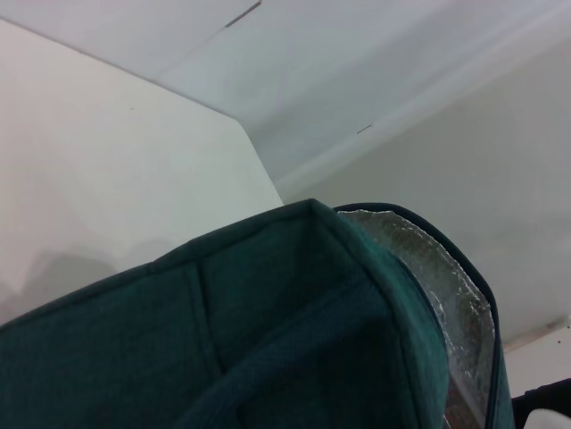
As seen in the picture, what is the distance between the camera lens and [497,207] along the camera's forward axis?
52.00 inches

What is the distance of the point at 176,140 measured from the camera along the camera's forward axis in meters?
0.564

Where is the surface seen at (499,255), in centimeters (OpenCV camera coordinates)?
(54.1, 9.4, 135.2)

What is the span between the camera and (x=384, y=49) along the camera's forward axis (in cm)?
78.9

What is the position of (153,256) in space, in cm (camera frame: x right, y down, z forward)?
(-9.7, 3.1, 42.1)

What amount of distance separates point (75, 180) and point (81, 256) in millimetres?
61

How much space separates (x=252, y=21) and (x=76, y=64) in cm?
18.7

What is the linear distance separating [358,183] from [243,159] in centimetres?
63.9

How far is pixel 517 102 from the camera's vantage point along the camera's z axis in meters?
1.266

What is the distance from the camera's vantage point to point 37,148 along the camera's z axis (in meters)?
0.357

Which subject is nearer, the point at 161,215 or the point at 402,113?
the point at 161,215

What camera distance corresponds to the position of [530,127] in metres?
1.277

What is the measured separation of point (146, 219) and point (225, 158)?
0.247 meters

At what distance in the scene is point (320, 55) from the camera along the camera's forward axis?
707 millimetres

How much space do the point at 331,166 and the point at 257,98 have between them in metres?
0.556

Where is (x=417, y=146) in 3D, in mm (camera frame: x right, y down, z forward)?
(326, -168, 1295)

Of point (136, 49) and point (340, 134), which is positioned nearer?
point (136, 49)

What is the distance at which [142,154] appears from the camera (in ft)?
1.580

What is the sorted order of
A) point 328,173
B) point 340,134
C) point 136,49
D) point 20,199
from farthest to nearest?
point 328,173 > point 340,134 > point 136,49 > point 20,199

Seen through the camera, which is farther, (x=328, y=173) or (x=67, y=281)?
(x=328, y=173)

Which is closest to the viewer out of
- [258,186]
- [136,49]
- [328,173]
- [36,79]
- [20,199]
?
[20,199]

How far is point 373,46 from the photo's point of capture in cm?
75.9

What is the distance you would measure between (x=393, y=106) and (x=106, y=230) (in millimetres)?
813
